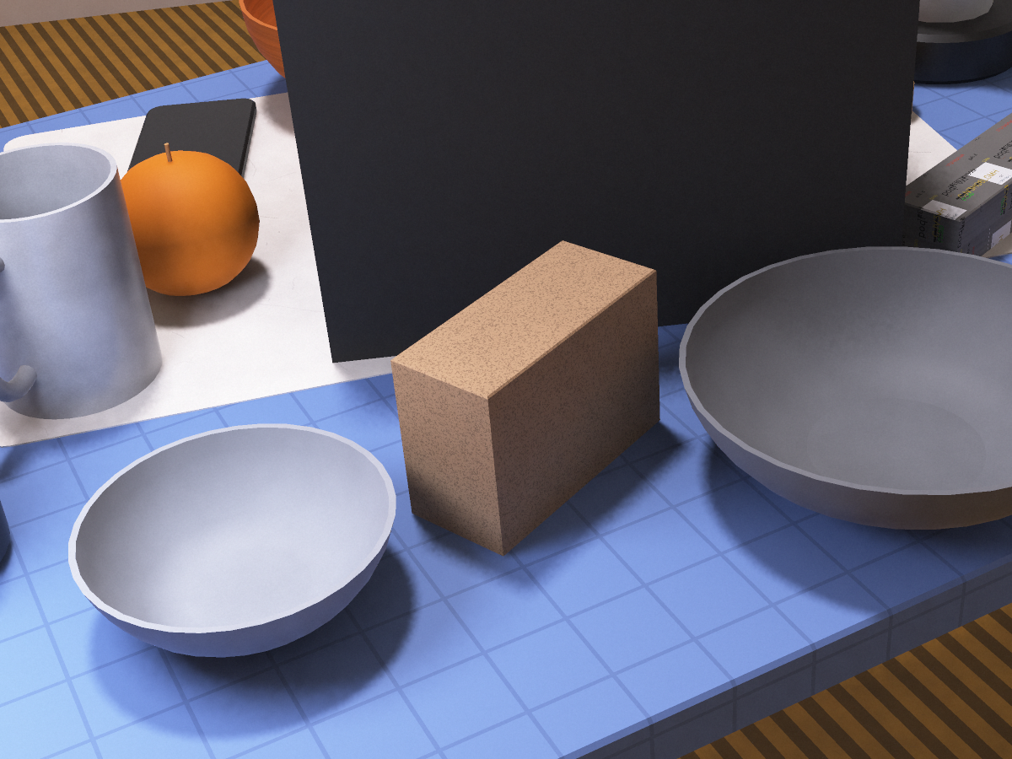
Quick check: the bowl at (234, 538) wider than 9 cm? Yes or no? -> Yes.
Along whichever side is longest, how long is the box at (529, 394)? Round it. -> Around 15 cm long.
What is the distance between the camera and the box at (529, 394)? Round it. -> Maybe 66 cm.
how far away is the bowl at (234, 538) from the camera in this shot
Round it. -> About 70 cm.
